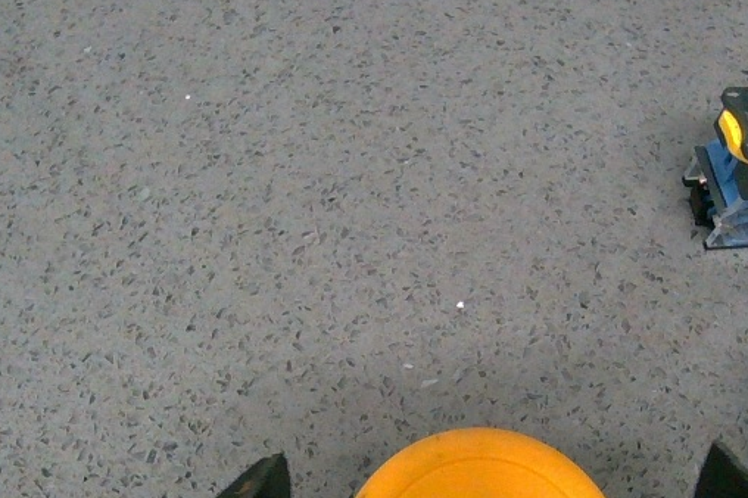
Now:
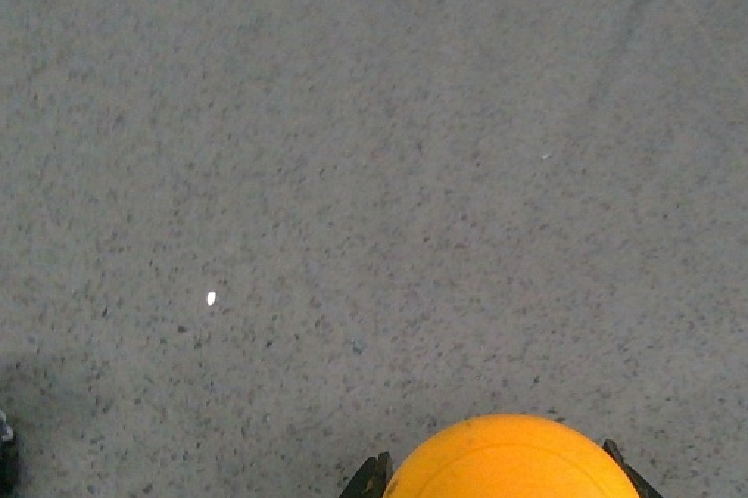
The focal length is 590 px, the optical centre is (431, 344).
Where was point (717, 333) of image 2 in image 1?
out of view
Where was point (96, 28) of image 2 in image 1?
out of view
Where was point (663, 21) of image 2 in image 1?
out of view
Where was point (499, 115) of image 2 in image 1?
out of view
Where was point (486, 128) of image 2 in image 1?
out of view
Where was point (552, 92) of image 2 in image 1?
out of view
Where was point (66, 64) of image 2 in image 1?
out of view
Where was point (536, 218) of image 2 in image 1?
out of view
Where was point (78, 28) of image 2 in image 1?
out of view
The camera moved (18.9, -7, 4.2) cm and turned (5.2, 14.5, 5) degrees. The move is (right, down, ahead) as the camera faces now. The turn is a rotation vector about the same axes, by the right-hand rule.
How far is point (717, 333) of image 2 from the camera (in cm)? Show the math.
Match in image 1: out of view, so can't triangulate
Depth ≈ 25.3 cm
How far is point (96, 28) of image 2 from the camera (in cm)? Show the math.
Match in image 1: out of view, so can't triangulate
Depth ≈ 28.5 cm
